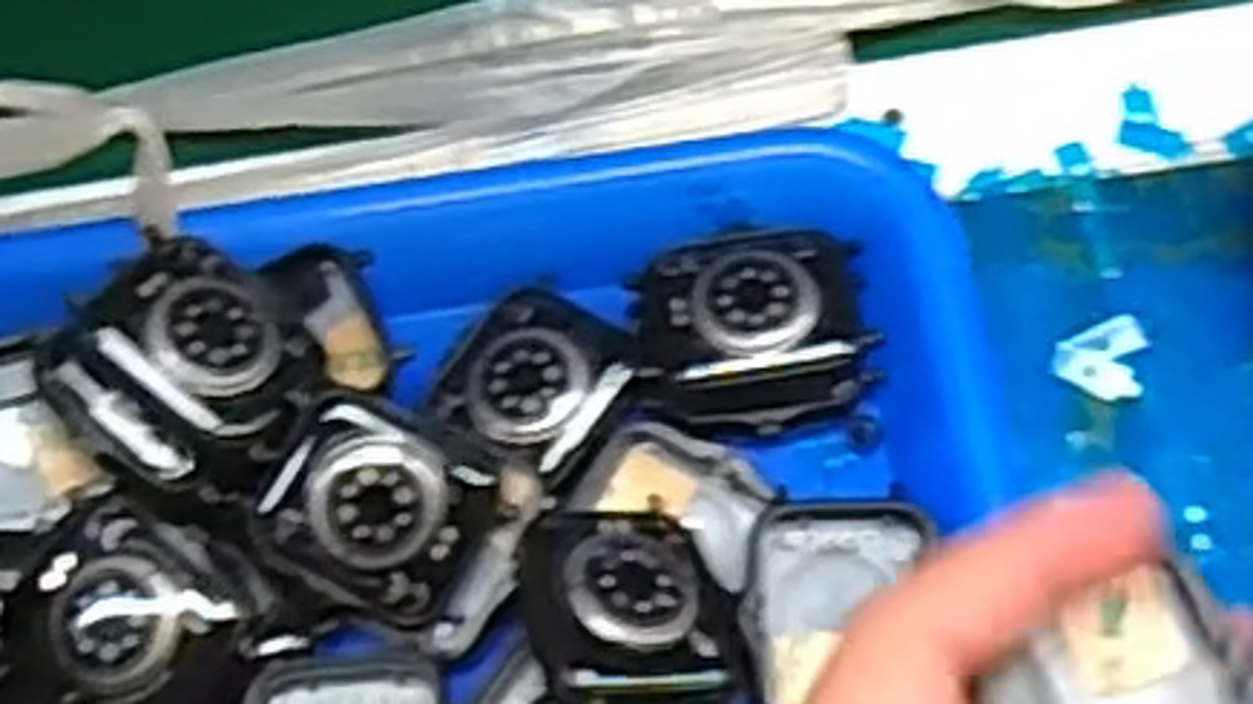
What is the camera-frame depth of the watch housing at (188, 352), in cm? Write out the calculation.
Edge pixels: (94, 293), (284, 456)
True size across the line of sight ≈ 4.8 cm
Apparent size = √((284 - 94)² + (456 - 293)²) = 250 px
Focal length ≈ 1710 px
Distance from the camera = focal length · true size / apparent size = 1710 · 4.8 / 250 = 32.8 cm
